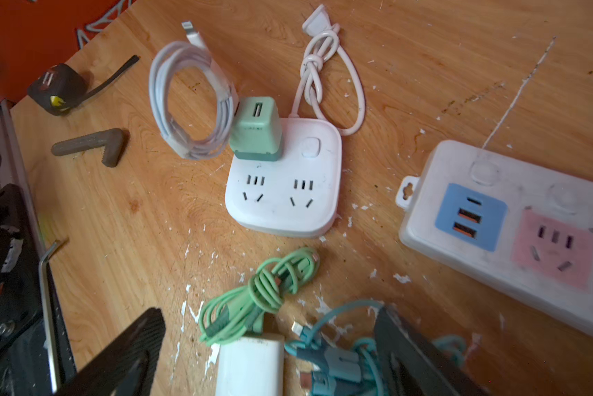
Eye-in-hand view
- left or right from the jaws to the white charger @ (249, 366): Left.
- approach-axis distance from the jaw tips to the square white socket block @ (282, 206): 101 millimetres.
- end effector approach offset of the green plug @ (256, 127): 104 millimetres.
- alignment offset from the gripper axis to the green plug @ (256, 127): Left by 6 millimetres / up by 46 millimetres.
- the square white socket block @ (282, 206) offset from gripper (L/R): Right by 14 millimetres.
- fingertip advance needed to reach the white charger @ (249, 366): 30 millimetres.
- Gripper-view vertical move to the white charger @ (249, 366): Down.
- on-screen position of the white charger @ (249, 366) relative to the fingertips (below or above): Below.
